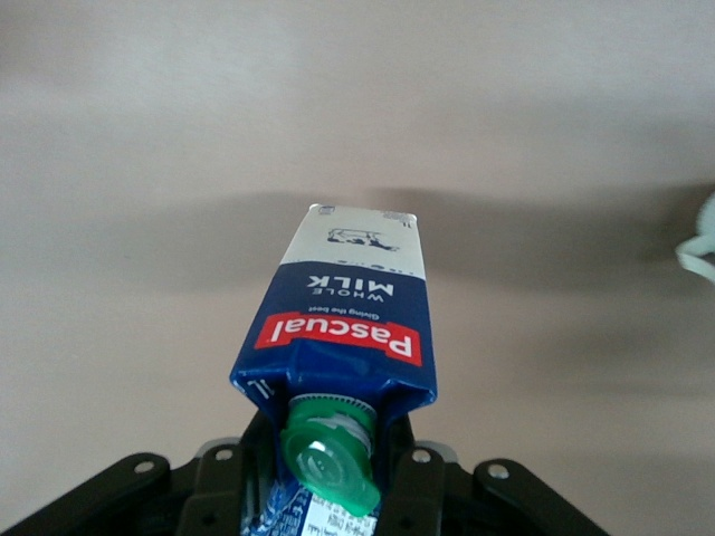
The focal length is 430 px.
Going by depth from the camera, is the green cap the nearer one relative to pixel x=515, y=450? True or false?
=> true
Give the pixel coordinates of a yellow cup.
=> I can't answer that: there isn't a yellow cup in the photo.
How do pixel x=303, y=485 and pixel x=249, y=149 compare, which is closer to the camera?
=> Closer: pixel x=303, y=485
